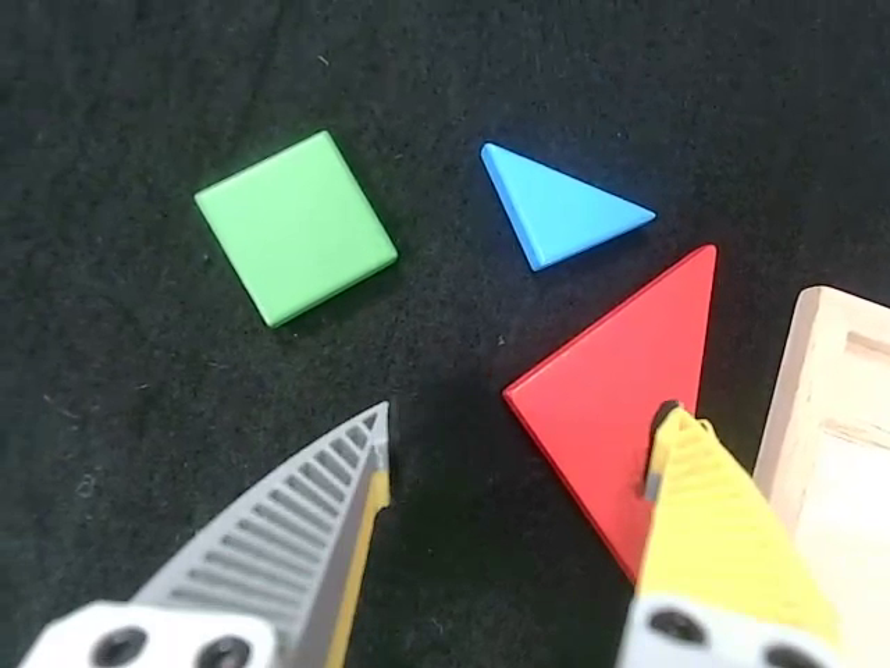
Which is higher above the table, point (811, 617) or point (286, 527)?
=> Point (811, 617)
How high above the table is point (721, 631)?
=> Around 9.1 centimeters
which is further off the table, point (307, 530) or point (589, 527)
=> Point (307, 530)
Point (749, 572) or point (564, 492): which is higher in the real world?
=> Point (749, 572)
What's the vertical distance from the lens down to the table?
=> Around 15.9 centimeters
